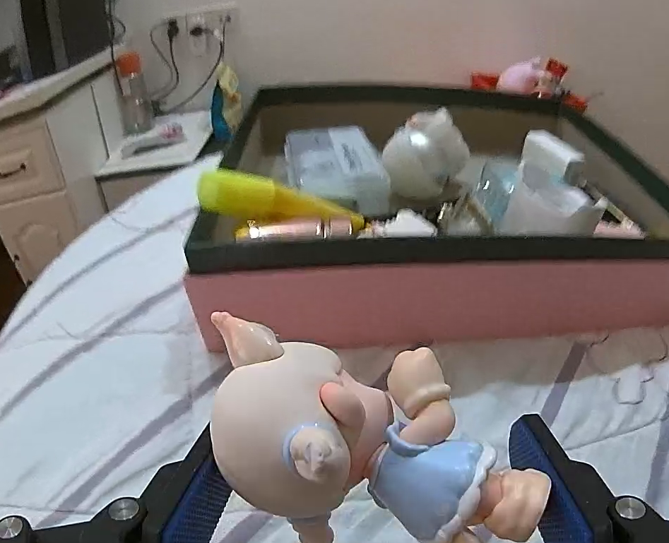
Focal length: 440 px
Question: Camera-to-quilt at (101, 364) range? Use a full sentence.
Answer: The quilt at (101, 364) has a depth from the camera of 0.188 m.

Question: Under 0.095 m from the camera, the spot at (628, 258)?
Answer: no

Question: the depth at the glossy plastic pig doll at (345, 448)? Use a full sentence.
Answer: The glossy plastic pig doll at (345, 448) is at a depth of 0.078 m.

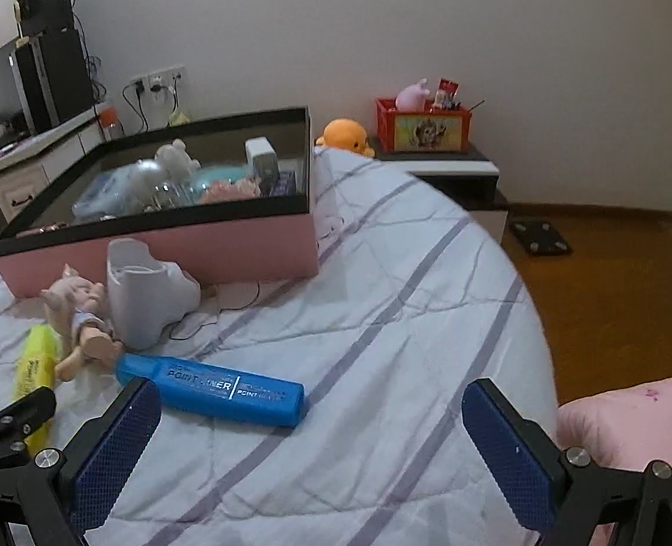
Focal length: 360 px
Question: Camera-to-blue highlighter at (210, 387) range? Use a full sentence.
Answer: The blue highlighter at (210, 387) has a depth from the camera of 0.154 m.

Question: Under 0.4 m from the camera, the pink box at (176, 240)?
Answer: yes

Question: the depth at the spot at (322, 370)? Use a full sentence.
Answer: The spot at (322, 370) is at a depth of 0.173 m.

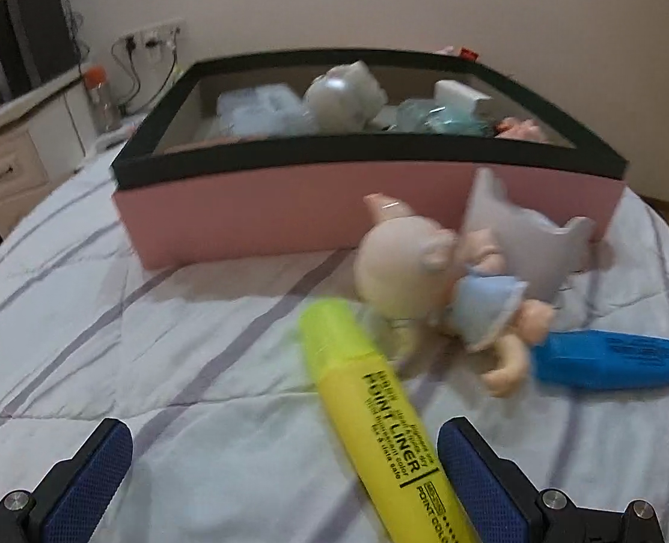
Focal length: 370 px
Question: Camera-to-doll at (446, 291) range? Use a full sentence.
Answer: The doll at (446, 291) has a depth from the camera of 0.123 m.

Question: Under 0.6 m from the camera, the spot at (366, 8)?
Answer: no

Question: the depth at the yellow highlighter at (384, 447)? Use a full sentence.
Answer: The yellow highlighter at (384, 447) is at a depth of 0.095 m.

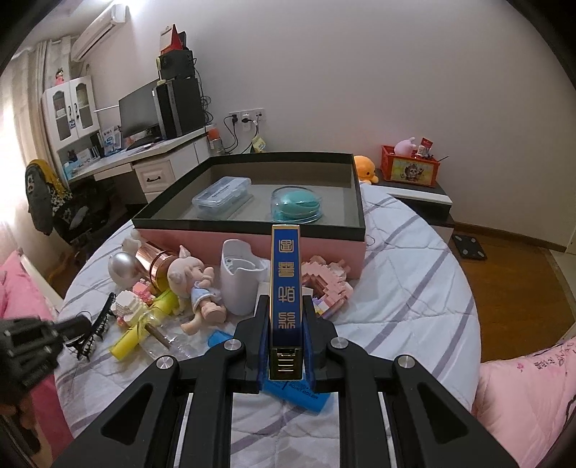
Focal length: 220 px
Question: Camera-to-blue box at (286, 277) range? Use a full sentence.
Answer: The blue box at (286, 277) has a depth from the camera of 0.108 m.

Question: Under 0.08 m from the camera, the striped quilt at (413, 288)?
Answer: no

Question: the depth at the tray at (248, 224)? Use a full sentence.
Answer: The tray at (248, 224) is at a depth of 0.201 m.

